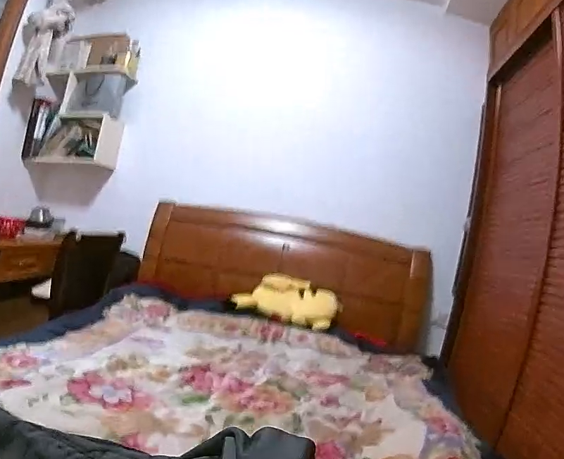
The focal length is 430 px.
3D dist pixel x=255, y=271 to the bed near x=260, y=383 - 0.95 meters.
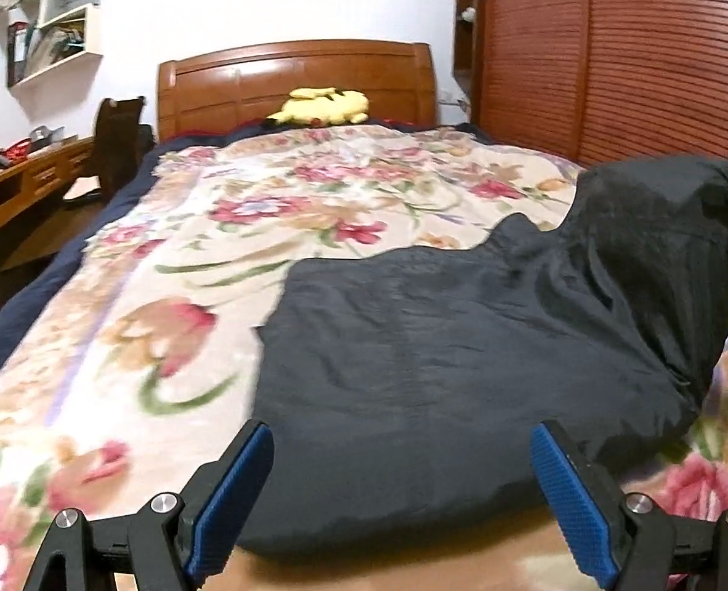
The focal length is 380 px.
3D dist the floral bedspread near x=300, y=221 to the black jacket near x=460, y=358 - 0.46 meters.
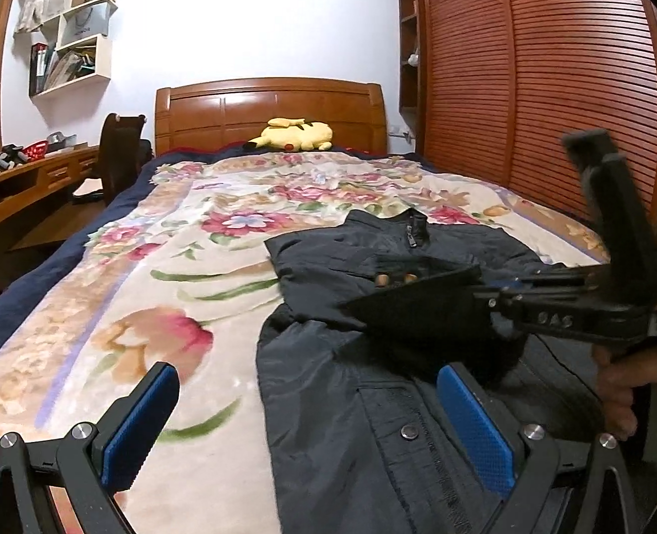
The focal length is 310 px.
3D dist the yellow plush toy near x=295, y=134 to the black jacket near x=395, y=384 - 1.51 meters.
